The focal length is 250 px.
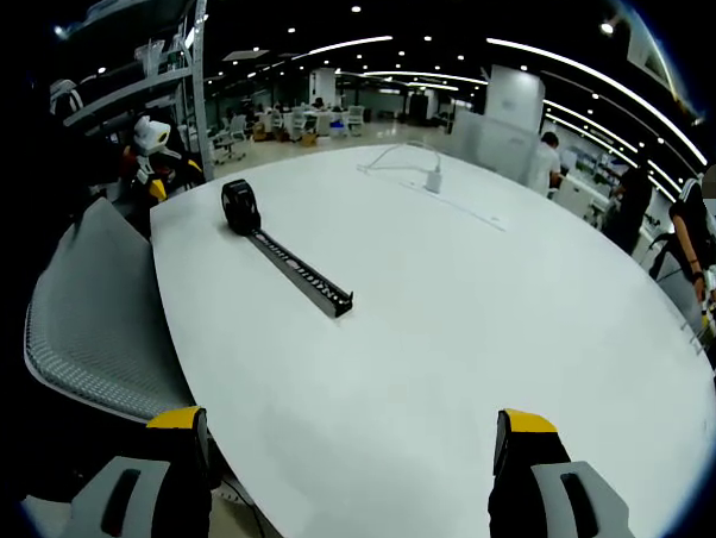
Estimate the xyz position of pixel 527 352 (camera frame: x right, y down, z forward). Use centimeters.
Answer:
(19.5, 9.1, 22.9)

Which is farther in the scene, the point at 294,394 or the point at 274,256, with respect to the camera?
the point at 274,256

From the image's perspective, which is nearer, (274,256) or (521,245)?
(274,256)

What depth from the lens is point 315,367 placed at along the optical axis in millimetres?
214

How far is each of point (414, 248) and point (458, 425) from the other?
0.256 m

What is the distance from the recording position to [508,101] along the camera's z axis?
342.6 centimetres

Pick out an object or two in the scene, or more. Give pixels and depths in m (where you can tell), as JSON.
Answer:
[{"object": "grey mesh chair", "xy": [94, 319]}, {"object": "case", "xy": [240, 206], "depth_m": 0.373}, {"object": "blade", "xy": [305, 274], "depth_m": 0.302}]

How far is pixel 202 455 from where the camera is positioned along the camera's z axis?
65mm

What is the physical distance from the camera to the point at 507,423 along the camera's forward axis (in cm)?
8.1

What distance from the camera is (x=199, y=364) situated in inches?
7.91

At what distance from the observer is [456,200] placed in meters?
0.535

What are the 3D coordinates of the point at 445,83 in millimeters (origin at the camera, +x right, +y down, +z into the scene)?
(2037, -4349, 4441)

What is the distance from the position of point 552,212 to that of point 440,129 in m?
5.574

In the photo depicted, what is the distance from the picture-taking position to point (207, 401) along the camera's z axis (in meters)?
0.172

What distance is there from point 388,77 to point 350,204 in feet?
20.147

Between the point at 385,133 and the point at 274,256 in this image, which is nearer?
the point at 274,256

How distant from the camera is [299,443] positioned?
15.7 centimetres

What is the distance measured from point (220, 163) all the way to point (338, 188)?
403.8 centimetres
